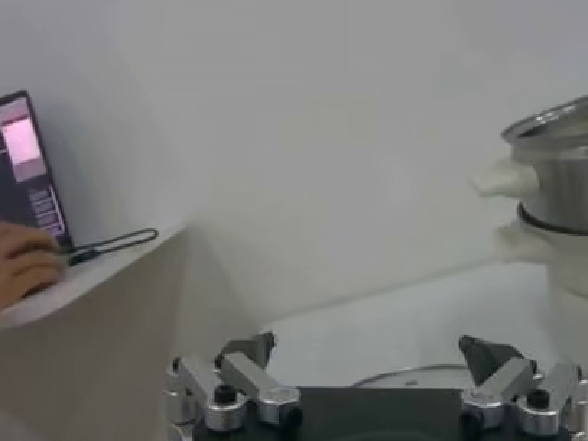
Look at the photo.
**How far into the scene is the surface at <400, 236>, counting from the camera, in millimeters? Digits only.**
723

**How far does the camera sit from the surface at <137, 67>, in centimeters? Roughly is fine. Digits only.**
77

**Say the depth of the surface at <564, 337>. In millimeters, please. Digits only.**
391

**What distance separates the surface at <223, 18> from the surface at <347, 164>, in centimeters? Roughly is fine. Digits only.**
28

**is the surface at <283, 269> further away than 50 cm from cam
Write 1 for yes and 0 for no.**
1

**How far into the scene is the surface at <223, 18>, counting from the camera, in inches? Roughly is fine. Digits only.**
28

